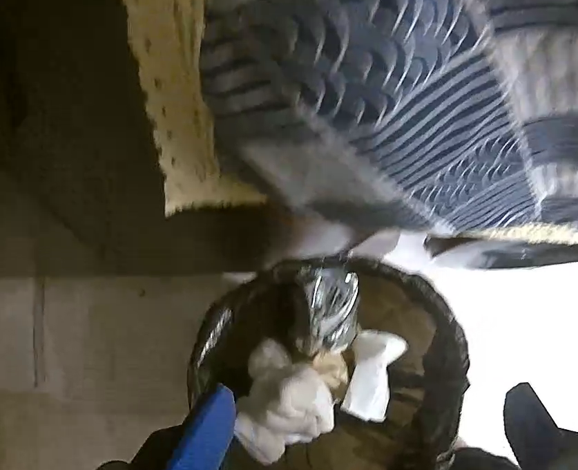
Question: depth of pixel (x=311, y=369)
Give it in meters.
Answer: 0.366 m

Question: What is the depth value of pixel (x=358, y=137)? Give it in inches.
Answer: 6.6 in

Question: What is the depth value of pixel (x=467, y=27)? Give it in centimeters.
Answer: 12.5 cm

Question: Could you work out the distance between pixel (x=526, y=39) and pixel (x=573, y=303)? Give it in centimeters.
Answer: 108.0 cm

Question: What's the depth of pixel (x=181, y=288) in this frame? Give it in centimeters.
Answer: 83.7 cm

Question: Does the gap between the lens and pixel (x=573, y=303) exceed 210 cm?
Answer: no

